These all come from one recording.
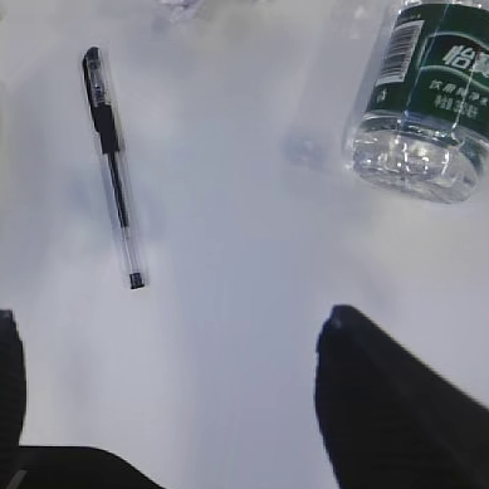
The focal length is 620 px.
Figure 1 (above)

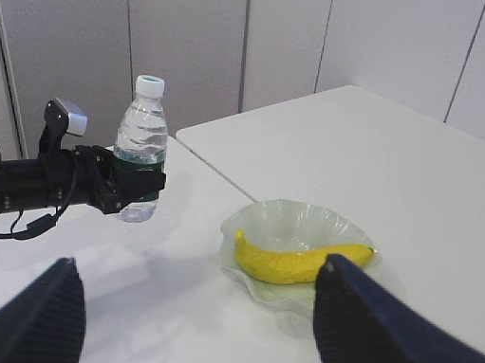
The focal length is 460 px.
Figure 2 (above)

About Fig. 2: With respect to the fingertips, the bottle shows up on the left side of the frame.
